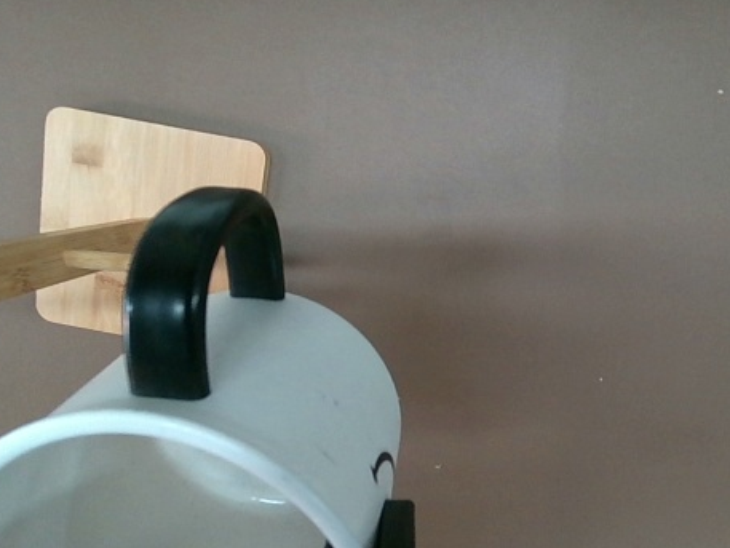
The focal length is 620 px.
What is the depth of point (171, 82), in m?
0.439
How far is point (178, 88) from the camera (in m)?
0.440
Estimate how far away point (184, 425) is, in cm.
11.5
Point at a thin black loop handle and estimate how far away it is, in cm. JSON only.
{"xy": [206, 219], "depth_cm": 12.9}
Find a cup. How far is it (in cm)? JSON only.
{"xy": [277, 435], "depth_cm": 12.3}
